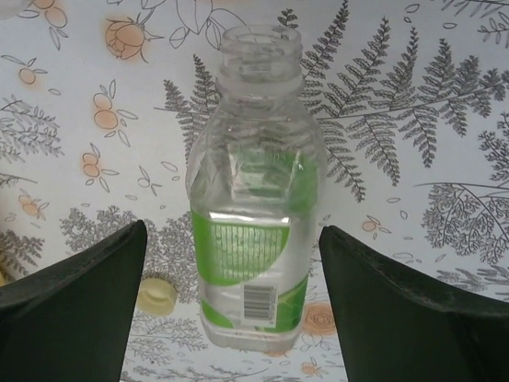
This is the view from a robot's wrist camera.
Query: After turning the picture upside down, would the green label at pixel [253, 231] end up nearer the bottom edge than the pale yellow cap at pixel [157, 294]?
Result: yes
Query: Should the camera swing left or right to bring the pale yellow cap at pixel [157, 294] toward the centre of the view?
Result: left
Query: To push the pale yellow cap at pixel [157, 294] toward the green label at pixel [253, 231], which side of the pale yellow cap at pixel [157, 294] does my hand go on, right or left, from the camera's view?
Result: left
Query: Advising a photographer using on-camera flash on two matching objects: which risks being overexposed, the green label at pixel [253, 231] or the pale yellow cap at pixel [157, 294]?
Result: the green label
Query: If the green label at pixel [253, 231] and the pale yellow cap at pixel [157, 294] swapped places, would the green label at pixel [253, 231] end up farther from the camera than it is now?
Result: yes
